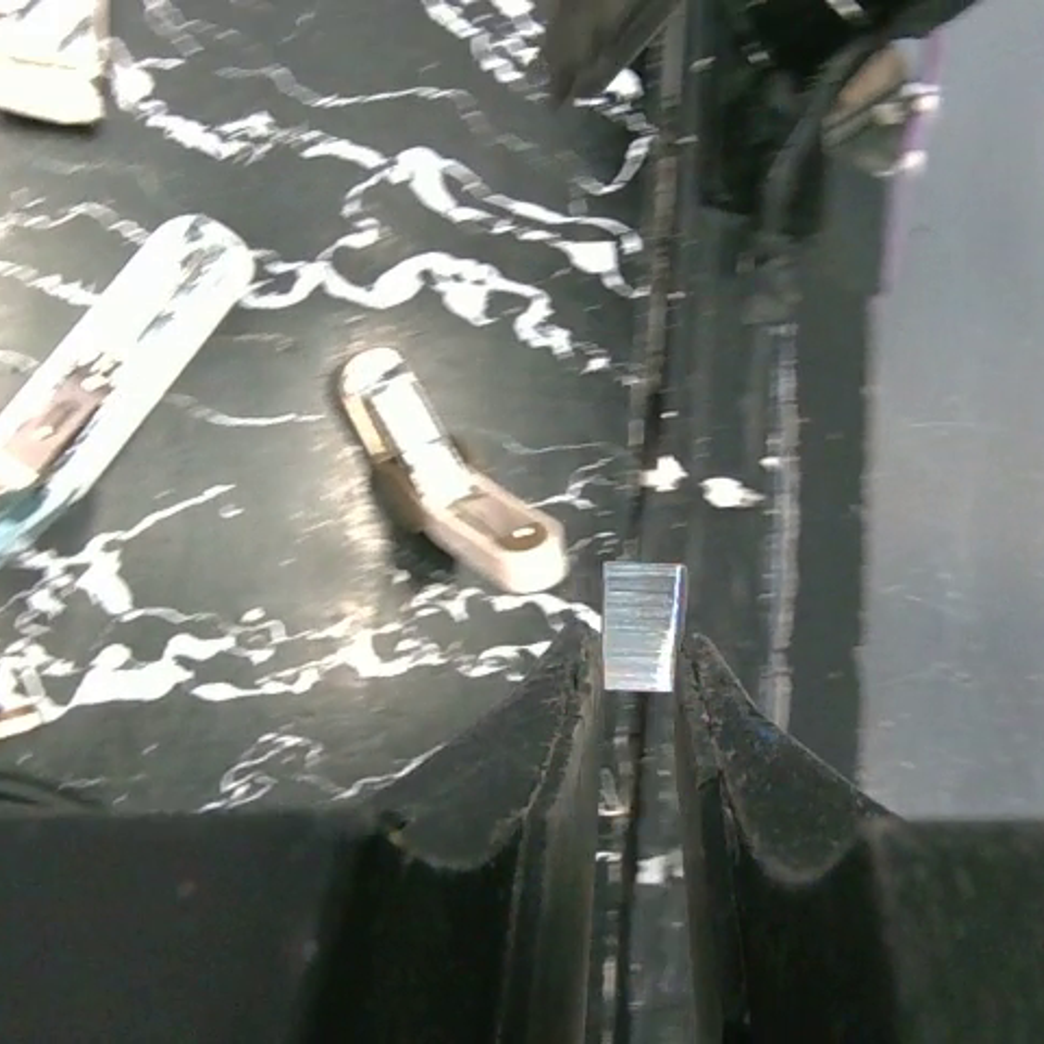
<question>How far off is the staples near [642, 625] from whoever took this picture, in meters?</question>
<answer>The camera is 0.144m from the staples near [642, 625].</answer>
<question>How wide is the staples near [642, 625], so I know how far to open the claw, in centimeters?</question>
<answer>The staples near [642, 625]: about 1.2cm.</answer>
